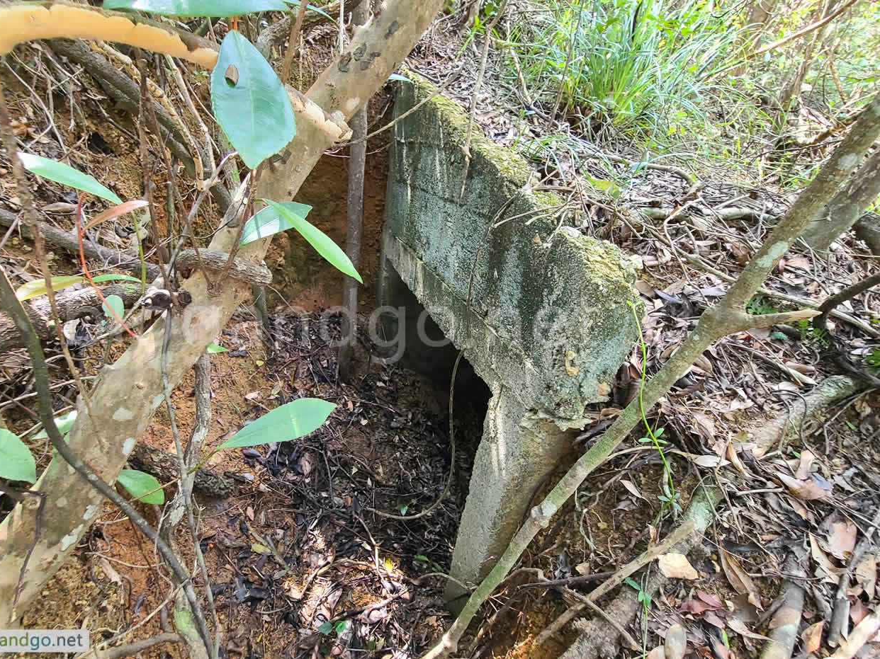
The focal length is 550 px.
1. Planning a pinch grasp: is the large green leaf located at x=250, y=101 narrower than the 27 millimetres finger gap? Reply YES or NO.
NO
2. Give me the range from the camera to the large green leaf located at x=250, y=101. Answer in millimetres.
401
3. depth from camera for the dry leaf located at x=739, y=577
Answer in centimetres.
79.5
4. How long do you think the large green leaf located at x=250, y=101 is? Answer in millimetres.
95
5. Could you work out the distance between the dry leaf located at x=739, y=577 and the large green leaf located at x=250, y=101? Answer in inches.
35.5
